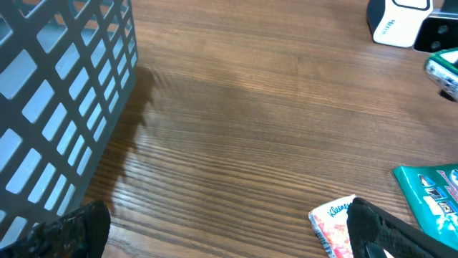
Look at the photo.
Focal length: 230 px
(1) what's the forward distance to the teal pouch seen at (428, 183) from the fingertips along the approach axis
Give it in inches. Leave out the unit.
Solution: 6.0
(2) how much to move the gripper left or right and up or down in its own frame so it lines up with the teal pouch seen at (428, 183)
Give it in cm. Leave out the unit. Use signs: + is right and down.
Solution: 24.2, 11.0
